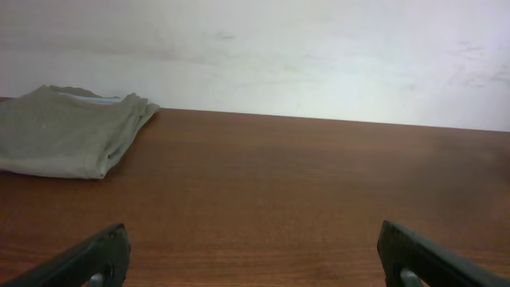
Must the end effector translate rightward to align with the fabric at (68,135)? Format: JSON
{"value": false}
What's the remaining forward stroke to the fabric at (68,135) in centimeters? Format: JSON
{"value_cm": 29.4}
